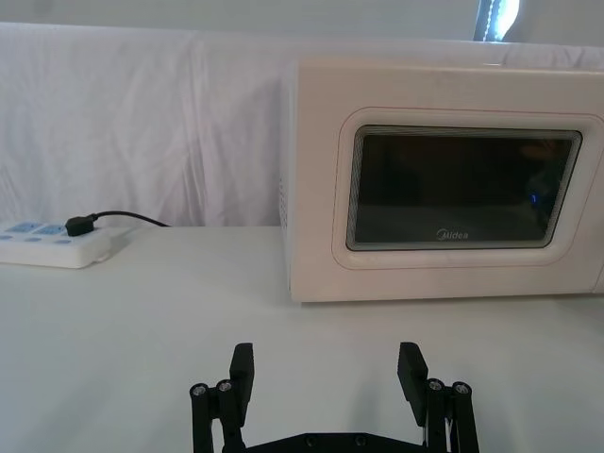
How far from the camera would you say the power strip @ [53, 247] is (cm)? 47.8 cm
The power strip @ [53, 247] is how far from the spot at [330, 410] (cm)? 41.0 cm
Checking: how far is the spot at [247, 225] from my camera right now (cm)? 70.9 cm
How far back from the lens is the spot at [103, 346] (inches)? 13.7 in
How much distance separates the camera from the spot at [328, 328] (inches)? 14.9 in
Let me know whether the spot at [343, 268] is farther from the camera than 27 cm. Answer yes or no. yes
